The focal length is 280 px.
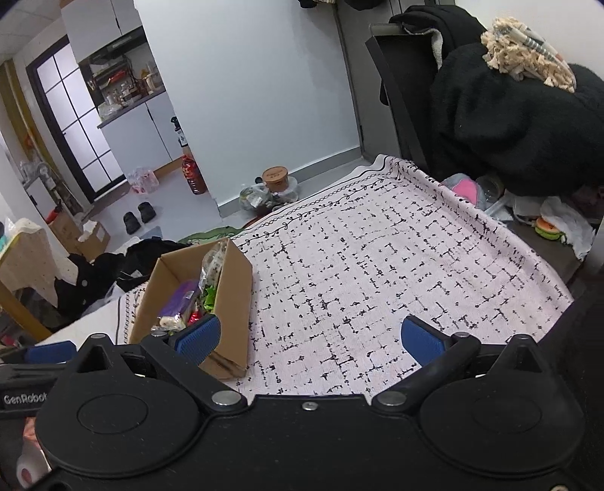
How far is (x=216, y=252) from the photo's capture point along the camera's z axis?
1.343 ft

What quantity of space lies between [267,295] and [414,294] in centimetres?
23.0

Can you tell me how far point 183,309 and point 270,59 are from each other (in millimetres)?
1253

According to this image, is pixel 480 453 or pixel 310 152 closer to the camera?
pixel 480 453

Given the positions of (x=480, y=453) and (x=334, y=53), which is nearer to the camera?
(x=480, y=453)

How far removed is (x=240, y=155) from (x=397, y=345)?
4.349 feet

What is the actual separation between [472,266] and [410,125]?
0.277 m

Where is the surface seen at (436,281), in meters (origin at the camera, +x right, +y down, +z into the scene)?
(0.180, 0.048, 0.373)

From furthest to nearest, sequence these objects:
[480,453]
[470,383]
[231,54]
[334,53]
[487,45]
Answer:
[334,53], [231,54], [487,45], [470,383], [480,453]

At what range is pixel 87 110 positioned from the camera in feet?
6.362

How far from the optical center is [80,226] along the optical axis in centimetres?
163.2

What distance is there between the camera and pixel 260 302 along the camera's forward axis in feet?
1.466

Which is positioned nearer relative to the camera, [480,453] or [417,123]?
[480,453]

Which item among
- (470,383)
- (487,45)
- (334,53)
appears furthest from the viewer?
(334,53)

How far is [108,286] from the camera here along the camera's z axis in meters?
1.188

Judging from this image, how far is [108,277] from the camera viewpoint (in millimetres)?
1202

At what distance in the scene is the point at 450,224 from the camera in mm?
437

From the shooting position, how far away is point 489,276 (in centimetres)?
34.8

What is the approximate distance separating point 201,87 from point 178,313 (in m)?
1.159

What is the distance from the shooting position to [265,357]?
37.3cm

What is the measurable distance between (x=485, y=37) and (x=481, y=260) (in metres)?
0.429

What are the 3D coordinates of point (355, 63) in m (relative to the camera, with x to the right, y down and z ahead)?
(0.233, -0.950, 1.219)

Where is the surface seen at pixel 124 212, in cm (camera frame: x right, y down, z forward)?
(-157.6, -29.8, 200.2)
